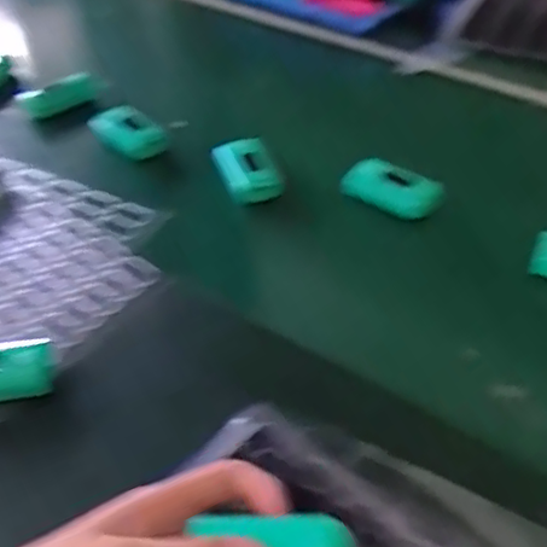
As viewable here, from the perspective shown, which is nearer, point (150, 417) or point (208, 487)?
point (208, 487)

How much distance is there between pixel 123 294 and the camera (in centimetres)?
50.5

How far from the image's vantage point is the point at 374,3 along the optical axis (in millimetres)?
792

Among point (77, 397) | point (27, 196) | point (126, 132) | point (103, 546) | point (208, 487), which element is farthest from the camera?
point (126, 132)

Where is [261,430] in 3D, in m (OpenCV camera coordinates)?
(-0.007, 0.089, 0.408)

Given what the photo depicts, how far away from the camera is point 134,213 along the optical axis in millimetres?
564

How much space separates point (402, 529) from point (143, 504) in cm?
13.7

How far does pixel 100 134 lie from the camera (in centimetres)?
64.9

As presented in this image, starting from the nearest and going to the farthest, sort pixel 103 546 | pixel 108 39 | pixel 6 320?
pixel 103 546 < pixel 6 320 < pixel 108 39

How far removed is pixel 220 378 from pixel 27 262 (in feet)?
0.596

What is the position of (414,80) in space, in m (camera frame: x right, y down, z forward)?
(0.145, -0.198, 0.736)

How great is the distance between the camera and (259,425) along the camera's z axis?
1.342 feet

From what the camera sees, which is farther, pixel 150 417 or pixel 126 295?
pixel 126 295

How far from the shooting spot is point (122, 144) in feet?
2.121

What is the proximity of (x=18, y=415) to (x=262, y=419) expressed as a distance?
0.498 feet

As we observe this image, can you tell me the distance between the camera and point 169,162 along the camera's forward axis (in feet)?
2.117

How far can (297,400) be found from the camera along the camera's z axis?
452 millimetres

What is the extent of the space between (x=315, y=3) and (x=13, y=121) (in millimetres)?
348

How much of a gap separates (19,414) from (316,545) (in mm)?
238

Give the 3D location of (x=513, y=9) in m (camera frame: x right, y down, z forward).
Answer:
(0.258, -0.284, 0.771)

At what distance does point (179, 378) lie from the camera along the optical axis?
17.83 inches

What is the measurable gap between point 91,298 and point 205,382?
0.111 m

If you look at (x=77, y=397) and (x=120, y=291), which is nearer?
(x=77, y=397)
